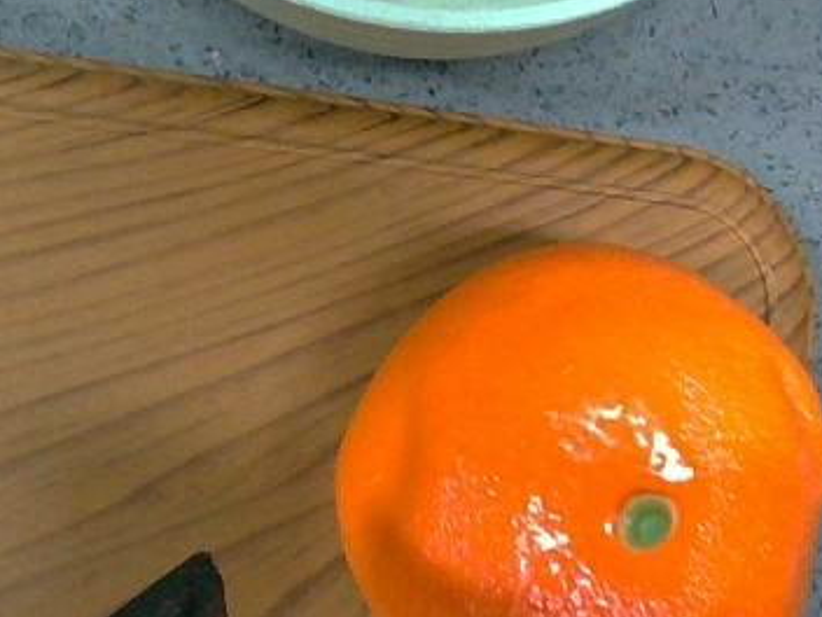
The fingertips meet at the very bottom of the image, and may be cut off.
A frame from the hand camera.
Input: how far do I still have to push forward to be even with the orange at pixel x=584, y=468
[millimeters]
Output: Around 22 millimeters to go.
